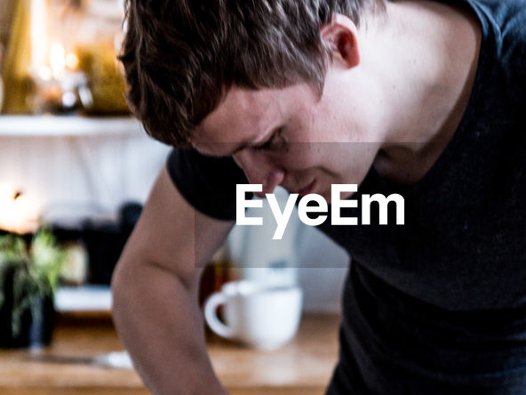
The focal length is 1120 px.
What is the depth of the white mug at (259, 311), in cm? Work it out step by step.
Endpoints: (204, 315), (301, 315)
Actual span ~ 17.9 cm
Span in pixels = 301 - 204 = 97 px
Distance from the camera = focal length * actual span / span in pixels = 1120 * 17.9 / 97 = 206.7 cm
